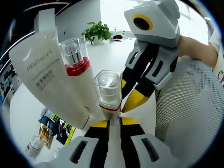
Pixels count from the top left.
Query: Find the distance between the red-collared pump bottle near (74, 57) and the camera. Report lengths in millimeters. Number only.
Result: 84
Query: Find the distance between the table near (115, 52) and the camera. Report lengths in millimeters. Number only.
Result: 520
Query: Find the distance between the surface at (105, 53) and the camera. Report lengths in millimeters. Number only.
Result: 522
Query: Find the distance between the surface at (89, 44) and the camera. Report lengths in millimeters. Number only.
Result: 896
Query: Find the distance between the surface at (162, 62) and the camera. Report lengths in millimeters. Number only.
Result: 81
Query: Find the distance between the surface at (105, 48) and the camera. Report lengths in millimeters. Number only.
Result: 637
